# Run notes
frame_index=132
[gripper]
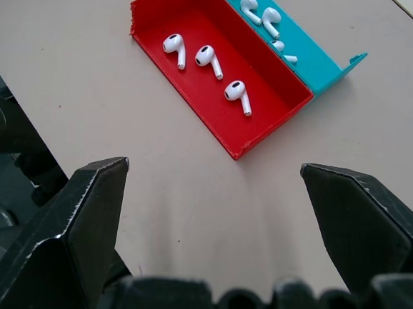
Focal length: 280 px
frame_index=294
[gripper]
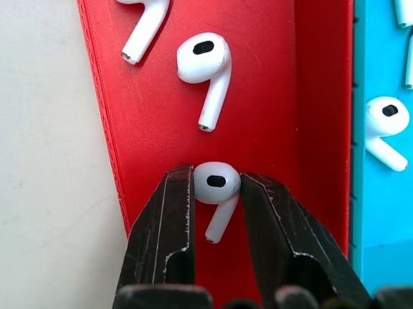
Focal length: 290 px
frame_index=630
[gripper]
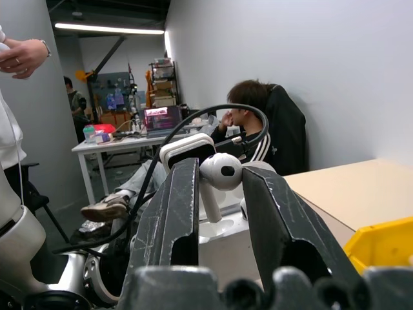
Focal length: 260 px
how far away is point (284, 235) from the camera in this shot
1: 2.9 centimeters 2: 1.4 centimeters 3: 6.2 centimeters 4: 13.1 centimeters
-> 3
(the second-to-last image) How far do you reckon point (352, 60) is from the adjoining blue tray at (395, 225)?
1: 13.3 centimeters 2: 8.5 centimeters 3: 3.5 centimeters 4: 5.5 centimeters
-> 2
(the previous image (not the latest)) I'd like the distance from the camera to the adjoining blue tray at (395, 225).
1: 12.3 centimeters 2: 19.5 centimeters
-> 1
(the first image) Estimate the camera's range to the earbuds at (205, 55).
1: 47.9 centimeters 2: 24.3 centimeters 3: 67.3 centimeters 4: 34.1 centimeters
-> 2
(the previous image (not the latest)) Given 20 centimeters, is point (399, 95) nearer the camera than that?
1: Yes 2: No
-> 1
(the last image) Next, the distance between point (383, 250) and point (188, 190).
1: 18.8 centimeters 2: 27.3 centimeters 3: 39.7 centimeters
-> 3
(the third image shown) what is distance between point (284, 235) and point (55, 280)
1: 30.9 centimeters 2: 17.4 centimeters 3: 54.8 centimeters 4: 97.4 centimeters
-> 1
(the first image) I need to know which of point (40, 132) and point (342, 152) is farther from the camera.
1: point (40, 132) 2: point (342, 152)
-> 2
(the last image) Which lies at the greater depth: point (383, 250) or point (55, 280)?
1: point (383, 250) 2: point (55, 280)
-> 1
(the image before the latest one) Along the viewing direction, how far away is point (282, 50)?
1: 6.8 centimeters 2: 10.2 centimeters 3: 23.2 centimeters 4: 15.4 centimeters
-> 2
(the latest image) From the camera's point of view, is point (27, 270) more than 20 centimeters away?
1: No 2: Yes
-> 2
